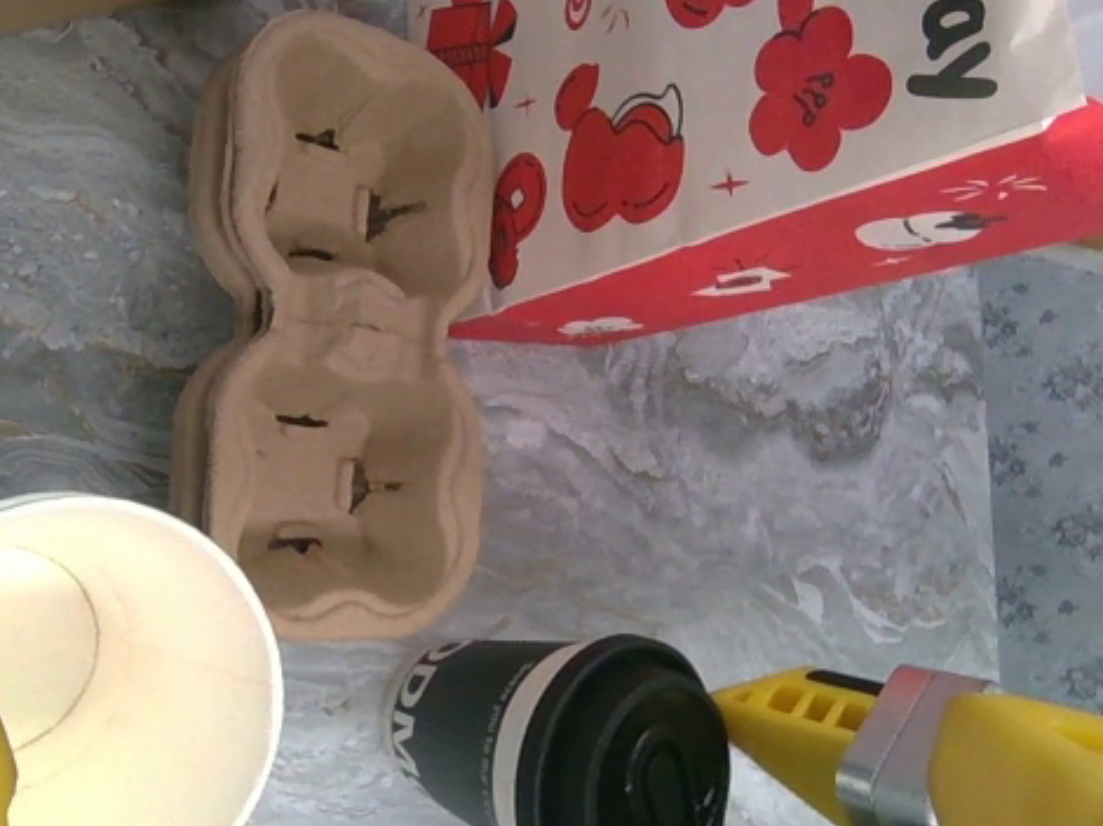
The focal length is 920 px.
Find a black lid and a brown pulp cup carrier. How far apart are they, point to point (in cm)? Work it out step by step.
Black lid: at (637, 768), depth ≈ 28.7 cm
Brown pulp cup carrier: at (329, 442), depth ≈ 35.3 cm
Offset across the image ≈ 14.4 cm
Depth offset = 35.3 − 28.7 = 6.6 cm
Total distance = √(offset across the image² + depth offset²) = √(14.4² + 6.6²) = 15.8 cm
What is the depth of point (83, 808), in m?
0.22
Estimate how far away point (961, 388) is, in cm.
67.5
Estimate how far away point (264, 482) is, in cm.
33.4
